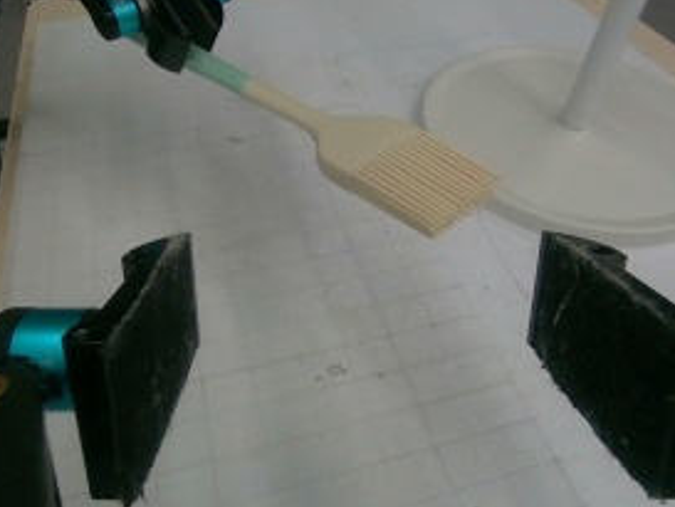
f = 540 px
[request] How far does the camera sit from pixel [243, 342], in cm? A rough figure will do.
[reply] Roughly 27 cm from the viewpoint.
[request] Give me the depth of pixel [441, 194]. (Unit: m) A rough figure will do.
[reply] 0.15 m or so.
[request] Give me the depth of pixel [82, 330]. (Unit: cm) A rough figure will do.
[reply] Depth: 7 cm.
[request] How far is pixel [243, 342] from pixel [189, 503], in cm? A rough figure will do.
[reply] roughly 8 cm
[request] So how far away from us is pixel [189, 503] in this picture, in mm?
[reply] Its depth is about 216 mm.
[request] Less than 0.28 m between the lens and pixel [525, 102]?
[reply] nope
